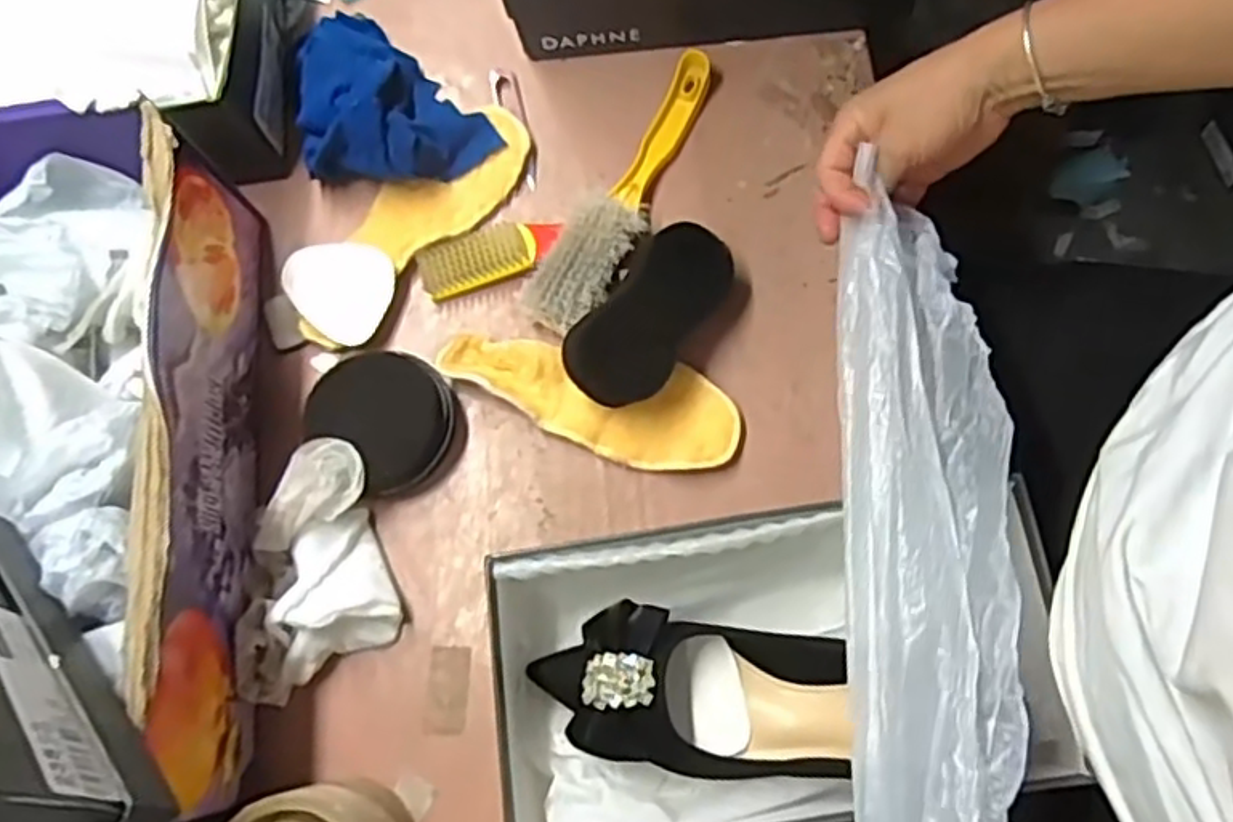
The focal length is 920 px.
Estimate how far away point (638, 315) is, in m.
0.594
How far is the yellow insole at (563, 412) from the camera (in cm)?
60.3
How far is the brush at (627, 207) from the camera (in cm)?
64.5
